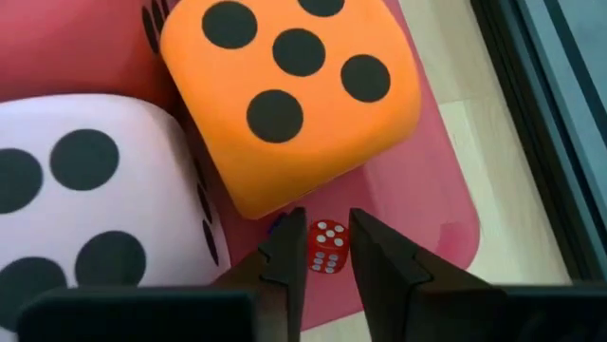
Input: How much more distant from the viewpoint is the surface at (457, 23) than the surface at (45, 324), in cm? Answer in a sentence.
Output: Measured from the camera, the surface at (457, 23) sits behind the surface at (45, 324) by 17.4 cm.
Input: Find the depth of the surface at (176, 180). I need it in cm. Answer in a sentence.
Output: The depth of the surface at (176, 180) is 9.2 cm.
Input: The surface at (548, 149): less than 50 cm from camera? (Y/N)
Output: Y
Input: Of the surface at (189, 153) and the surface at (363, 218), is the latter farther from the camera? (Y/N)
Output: N
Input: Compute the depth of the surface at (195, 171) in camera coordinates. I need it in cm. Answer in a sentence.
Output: From the viewpoint of this photo, the surface at (195, 171) is 12.1 cm away.
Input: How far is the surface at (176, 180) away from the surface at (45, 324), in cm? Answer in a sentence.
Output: The surface at (176, 180) and the surface at (45, 324) are 6.0 cm apart.
